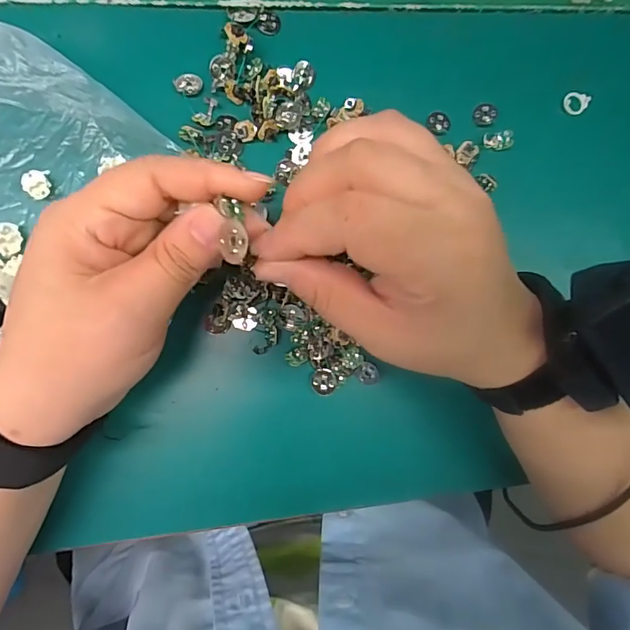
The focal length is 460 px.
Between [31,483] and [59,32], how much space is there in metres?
0.24

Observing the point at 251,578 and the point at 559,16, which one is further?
the point at 559,16

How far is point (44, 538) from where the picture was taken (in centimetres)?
26.3

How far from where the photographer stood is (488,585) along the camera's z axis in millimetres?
263

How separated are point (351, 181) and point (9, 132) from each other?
0.22 m

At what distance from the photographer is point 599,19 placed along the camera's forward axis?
0.31 metres

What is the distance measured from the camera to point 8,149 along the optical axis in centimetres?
25.5

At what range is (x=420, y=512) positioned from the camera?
33.2 centimetres

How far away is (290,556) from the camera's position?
301 mm

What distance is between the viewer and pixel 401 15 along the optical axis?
11.34 inches

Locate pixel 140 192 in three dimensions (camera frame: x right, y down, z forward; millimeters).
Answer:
(-62, -44, 162)

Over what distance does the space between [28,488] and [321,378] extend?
0.15 m

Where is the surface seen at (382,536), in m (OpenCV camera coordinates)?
(0.046, 0.150, 0.308)

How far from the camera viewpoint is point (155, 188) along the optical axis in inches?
6.49

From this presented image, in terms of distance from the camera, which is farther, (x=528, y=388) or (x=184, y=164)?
(x=528, y=388)

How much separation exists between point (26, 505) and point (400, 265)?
185 mm

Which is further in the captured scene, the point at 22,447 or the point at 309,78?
the point at 309,78

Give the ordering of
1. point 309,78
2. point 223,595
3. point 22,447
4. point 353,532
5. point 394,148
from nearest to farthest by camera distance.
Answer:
1. point 394,148
2. point 22,447
3. point 223,595
4. point 309,78
5. point 353,532

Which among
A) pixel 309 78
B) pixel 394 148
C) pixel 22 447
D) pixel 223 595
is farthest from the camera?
pixel 309 78

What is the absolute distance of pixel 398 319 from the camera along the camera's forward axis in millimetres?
167

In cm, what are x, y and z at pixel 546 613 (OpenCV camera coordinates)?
(12.3, 15.8, 24.1)

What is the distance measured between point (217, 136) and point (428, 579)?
0.942 ft

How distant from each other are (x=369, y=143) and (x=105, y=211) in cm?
9.4
